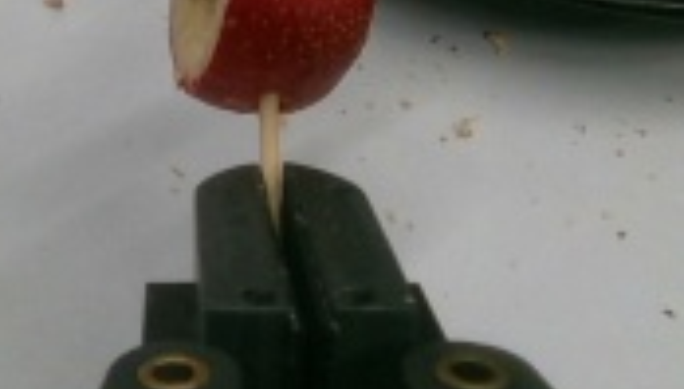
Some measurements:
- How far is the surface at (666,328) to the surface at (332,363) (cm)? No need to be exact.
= 11
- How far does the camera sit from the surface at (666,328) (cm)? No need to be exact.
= 16
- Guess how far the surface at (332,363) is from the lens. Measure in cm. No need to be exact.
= 8
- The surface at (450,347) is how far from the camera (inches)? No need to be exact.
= 3
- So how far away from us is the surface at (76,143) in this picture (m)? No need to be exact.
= 0.16
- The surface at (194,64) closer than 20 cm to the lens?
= yes
